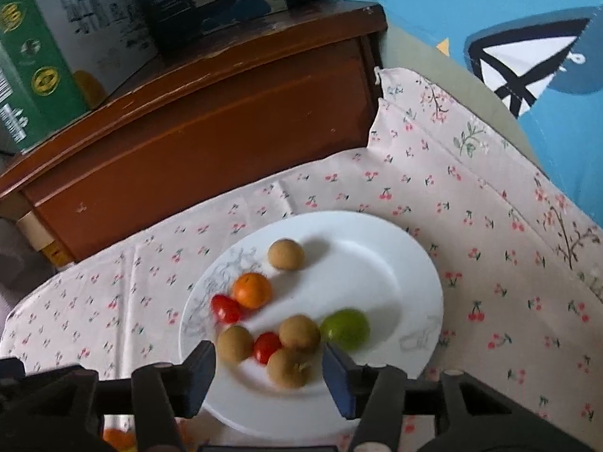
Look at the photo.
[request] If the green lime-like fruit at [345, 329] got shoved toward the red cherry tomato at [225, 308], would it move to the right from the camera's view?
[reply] no
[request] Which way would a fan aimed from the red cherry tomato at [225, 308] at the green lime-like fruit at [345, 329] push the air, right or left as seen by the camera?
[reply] right
